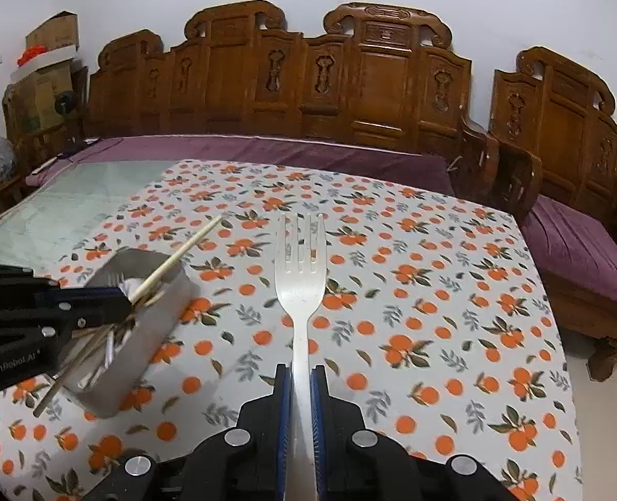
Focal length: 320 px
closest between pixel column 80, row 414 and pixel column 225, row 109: Pixel column 80, row 414
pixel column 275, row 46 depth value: 47.7in
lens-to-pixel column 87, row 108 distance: 62.0in
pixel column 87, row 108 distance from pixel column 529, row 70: 94.7in
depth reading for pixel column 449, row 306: 15.5in
